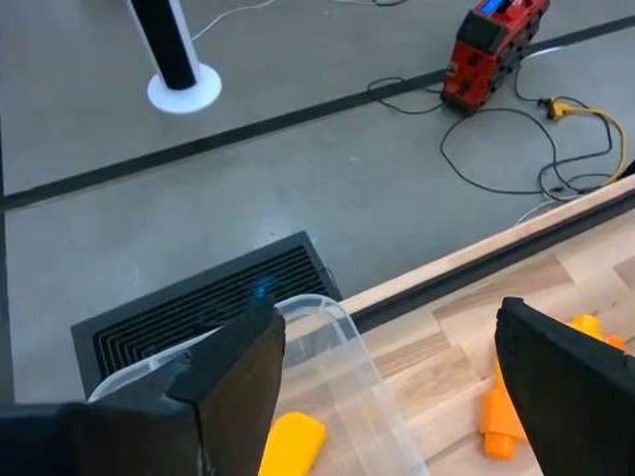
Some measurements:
Query: How far away does the spot at pixel (x=594, y=122) sit from the point where this was shot? (in meters)
Result: 1.70 m
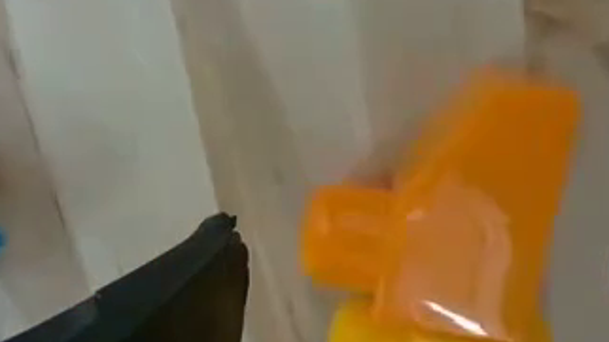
Query: How far away does the spot at pixel (x=606, y=169) sit from the point where this was shot? (in meters)
Result: 0.16 m
